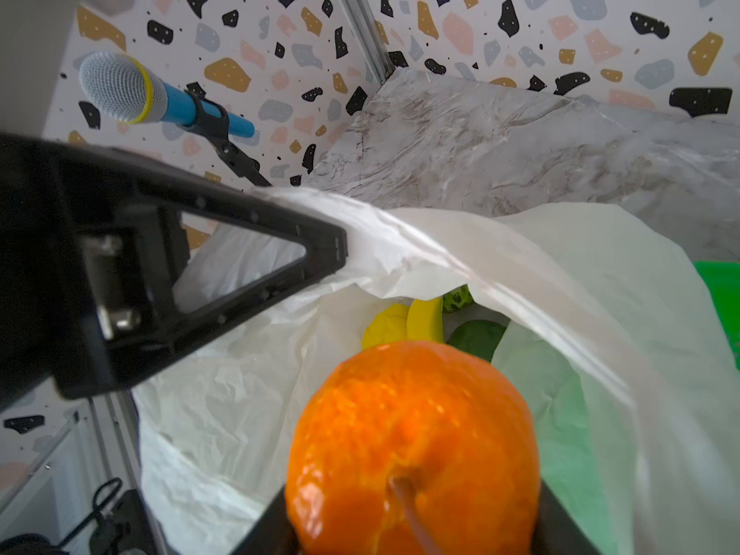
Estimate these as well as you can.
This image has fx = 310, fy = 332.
With a dark bar growing down from the image's top, would the blue toy microphone stay uncovered longer than the orange @ (414, 433)?
No

Does the orange @ (414, 433) sit sideways between the blue toy microphone and the image's right edge?
Yes

If the wrist camera rolled 180 degrees about its lens axis, on which side of the orange @ (414, 433) would the blue toy microphone appear, right or left?
Right

Moving your eyes downward from the top of the picture, which do you hit first: the blue toy microphone or the orange @ (414, 433)?
The blue toy microphone

Does the orange @ (414, 433) fail to be nearer the camera than the blue toy microphone?
No

